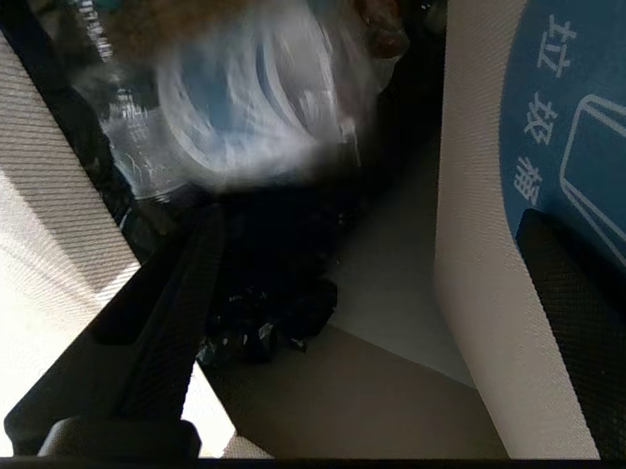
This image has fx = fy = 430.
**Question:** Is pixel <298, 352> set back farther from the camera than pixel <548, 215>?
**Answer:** Yes

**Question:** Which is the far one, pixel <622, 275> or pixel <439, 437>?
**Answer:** pixel <439, 437>

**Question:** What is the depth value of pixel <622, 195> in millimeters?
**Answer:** 81

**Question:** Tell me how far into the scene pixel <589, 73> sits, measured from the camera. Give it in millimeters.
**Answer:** 84

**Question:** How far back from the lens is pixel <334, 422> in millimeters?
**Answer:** 269

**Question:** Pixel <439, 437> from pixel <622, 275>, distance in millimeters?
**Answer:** 208

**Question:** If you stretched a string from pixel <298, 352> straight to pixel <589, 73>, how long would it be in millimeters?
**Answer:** 264

